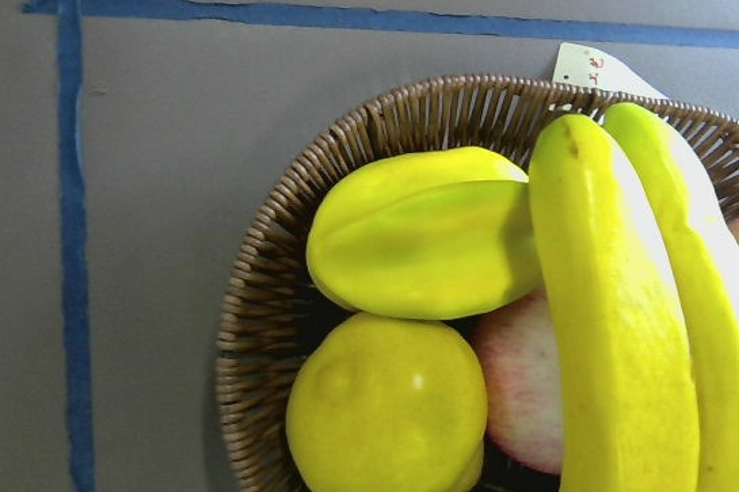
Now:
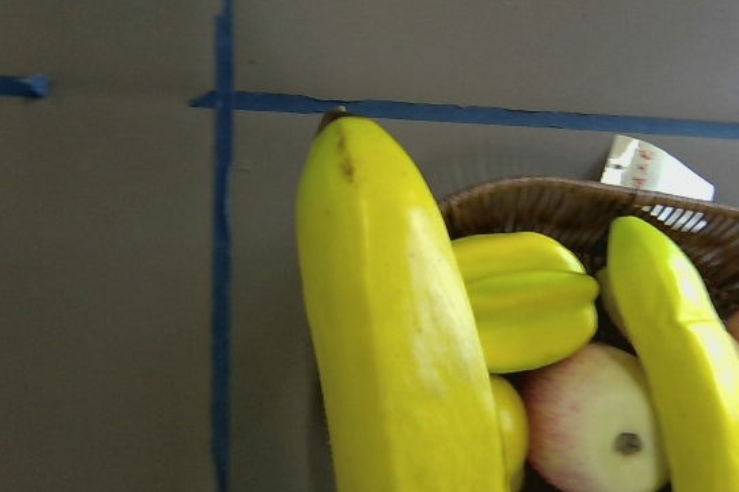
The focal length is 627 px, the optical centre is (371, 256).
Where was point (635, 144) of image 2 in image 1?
[584, 51]
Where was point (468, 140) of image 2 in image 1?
[388, 50]
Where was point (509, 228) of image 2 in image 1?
[444, 144]
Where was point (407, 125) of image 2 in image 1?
[313, 33]
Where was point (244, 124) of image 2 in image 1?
[97, 33]
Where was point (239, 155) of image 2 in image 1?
[93, 74]
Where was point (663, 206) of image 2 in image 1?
hidden
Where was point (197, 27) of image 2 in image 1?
out of view
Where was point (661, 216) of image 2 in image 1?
hidden
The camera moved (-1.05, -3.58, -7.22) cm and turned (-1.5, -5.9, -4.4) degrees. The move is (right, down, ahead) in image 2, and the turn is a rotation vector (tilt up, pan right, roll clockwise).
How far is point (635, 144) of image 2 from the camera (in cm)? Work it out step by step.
Same point in image 1: (584, 51)
Lens distortion: small
With the camera's turn undone = (584, 51) rotated by (1.5, 5.9, 4.4) degrees = (678, 44)
Parallax in y = 44 - 144 = -100 px
Pixels from centre = 44 - 256 = -212 px
Depth = (focal length * move down - pixels from centre * move ahead) / parallax = (627 * (-3.58) - (-212) * (-7.22)) / (-100) = (-2244.66 - 1530.64) / (-100) = -3775.3 / (-100) = 37.8 cm
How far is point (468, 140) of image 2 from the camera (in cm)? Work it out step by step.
Same point in image 1: (388, 50)
Lens distortion: small
With the camera's turn undone = (388, 50) rotated by (1.5, 5.9, 4.4) degrees = (470, 34)
Parallax in y = 34 - 140 = -106 px
Pixels from centre = 34 - 256 = -222 px
Depth = (focal length * move down - pixels from centre * move ahead) / parallax = (627 * (-3.58) - (-222) * (-7.22)) / (-106) = (-2244.66 - 1602.84) / (-106) = -3847.5 / (-106) = 36.3 cm
